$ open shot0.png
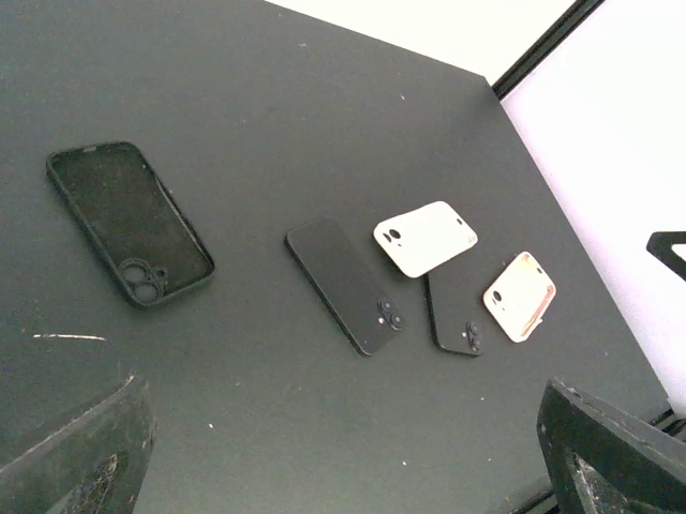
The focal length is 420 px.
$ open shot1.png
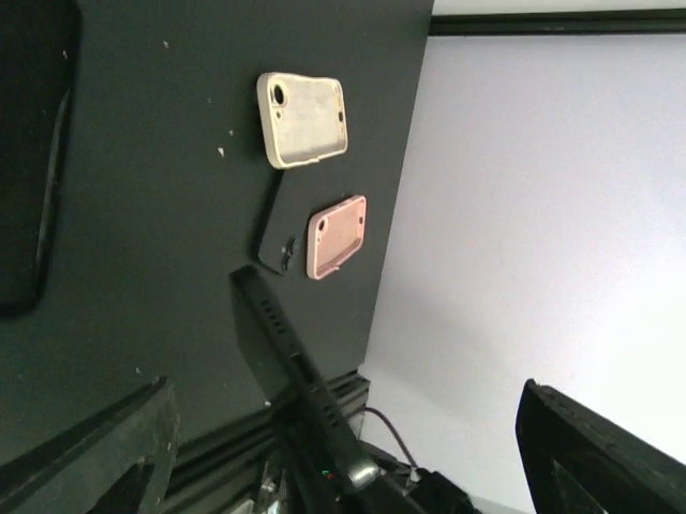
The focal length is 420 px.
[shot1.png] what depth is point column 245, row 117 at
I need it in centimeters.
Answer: 32.7 centimetres
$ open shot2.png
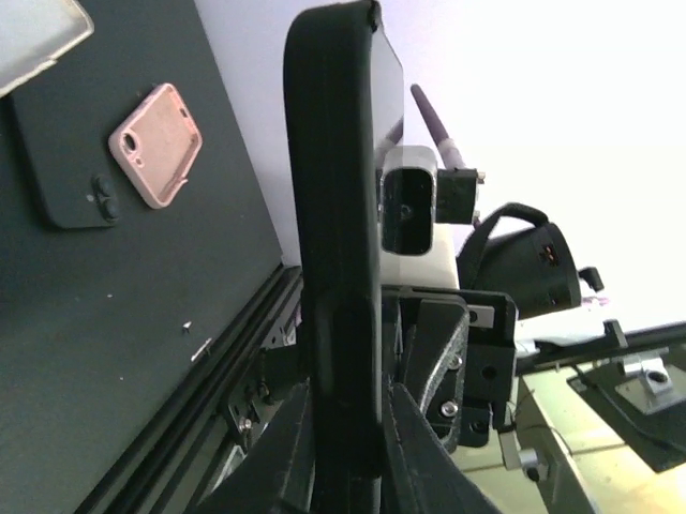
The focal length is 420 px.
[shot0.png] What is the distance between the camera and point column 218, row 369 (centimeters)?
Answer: 32.6 centimetres
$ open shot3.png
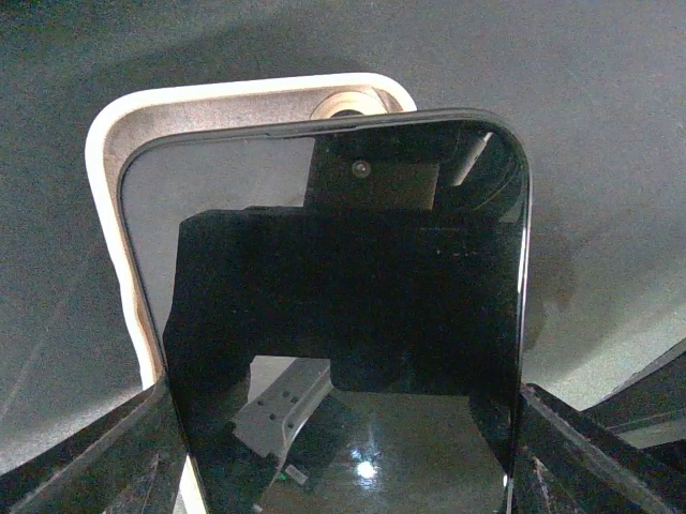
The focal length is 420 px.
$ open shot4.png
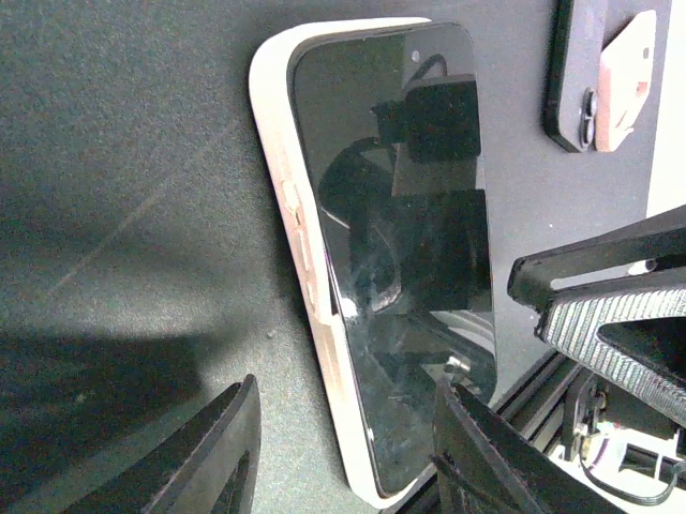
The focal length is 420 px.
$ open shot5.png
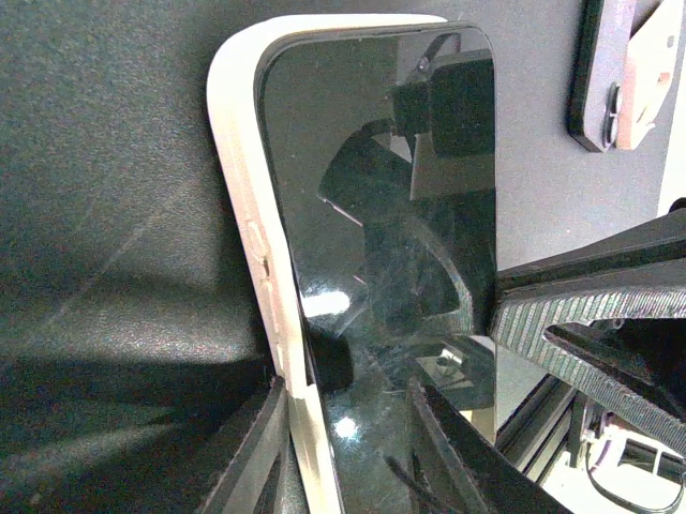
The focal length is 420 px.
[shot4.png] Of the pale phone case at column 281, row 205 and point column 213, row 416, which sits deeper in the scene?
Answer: the pale phone case at column 281, row 205
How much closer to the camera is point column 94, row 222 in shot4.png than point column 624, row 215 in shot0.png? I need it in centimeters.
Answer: 68.1 centimetres
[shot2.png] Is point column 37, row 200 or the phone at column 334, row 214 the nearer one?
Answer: the phone at column 334, row 214
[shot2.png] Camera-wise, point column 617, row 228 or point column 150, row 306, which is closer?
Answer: point column 150, row 306
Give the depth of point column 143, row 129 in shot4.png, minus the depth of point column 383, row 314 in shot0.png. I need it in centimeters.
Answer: -35.4 centimetres
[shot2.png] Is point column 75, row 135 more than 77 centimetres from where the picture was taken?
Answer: no
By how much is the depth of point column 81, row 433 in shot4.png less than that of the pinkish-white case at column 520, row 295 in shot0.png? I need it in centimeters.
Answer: 49.0 centimetres
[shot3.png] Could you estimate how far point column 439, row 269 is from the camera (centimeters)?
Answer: 7.9 centimetres
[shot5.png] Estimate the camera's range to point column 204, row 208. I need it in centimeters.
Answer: 7.5 centimetres
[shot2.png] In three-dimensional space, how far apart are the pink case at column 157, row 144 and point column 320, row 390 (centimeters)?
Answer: 40.1 centimetres
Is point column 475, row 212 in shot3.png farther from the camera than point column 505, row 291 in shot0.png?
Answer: no
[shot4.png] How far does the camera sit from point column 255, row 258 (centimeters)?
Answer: 10.3 centimetres
